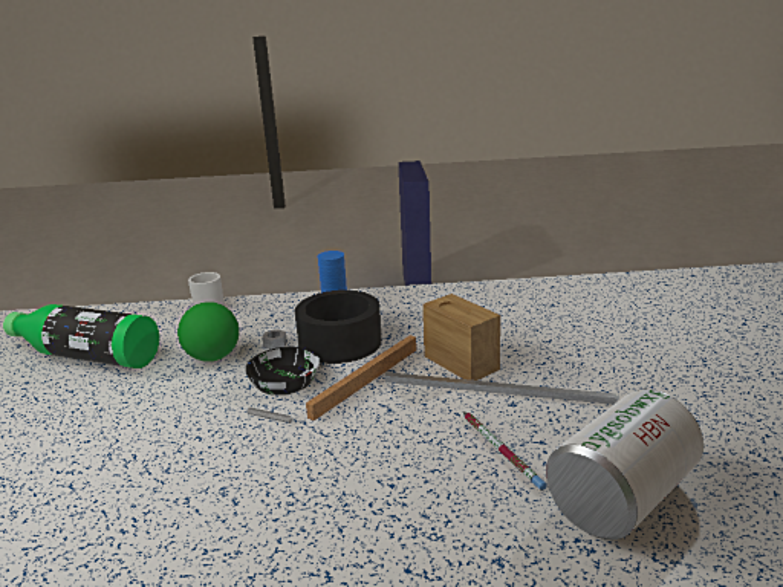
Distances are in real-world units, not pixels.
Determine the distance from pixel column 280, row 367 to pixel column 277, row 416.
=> 0.102 meters
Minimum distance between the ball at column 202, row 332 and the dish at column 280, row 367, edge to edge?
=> 0.036 meters
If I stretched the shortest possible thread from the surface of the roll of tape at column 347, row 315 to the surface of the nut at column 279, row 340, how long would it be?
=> 0.016 meters
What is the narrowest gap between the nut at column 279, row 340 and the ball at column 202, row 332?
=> 0.028 meters
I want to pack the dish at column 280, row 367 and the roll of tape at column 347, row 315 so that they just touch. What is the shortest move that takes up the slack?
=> 0.009 meters
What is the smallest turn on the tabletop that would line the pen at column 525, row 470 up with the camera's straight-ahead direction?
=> 24 degrees
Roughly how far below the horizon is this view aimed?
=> 23 degrees
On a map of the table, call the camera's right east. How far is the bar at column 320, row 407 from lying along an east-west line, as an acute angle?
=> 52 degrees
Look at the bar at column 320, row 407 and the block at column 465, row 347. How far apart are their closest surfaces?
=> 0.016 meters
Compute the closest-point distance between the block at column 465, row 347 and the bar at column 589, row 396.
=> 0.005 meters
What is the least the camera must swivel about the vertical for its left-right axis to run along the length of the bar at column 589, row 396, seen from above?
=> 15 degrees
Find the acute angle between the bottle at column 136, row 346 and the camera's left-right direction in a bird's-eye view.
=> 19 degrees
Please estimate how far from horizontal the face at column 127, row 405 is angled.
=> 0 degrees
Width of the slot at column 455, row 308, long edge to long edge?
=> 0.021 meters
